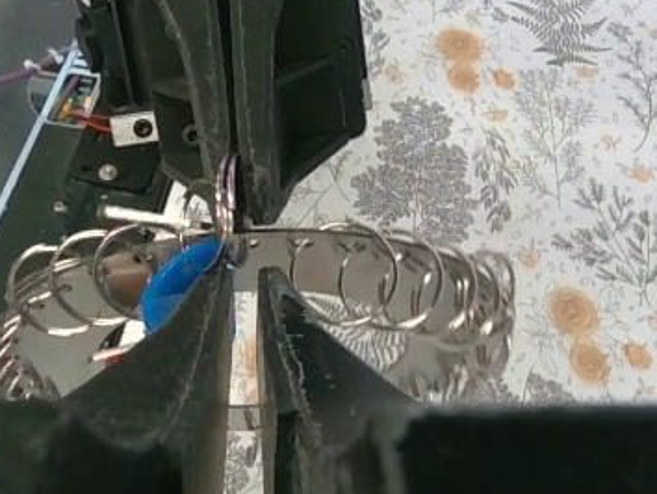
Let me know the depth of the surface at (149, 136). In cm, please. Just the number. 21.7
Which of the surface at (524, 23) and the surface at (342, 169) is the camera farther from? surface at (524, 23)
please estimate depth for the surface at (555, 227)
In cm, please. Just the number. 62.7
